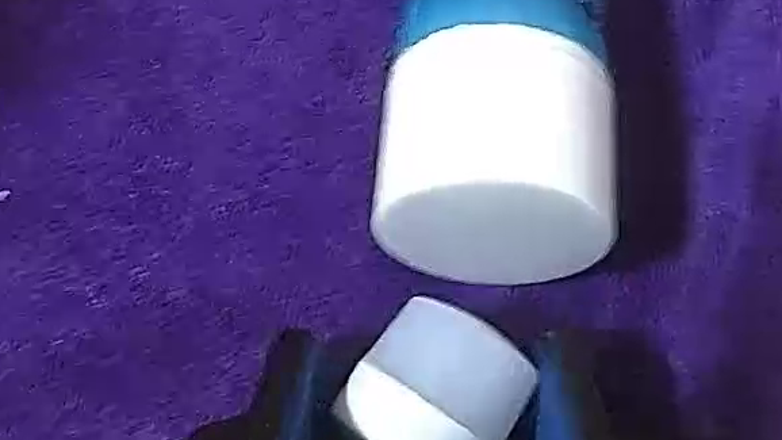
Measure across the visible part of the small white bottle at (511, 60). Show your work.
True span ≈ 3.2 cm
Endpoints: (393, 60), (606, 60)
Apparent span = 606 − 393 = 213 px
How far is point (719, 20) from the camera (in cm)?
14.9
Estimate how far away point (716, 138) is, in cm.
13.5
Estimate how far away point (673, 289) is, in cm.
13.2
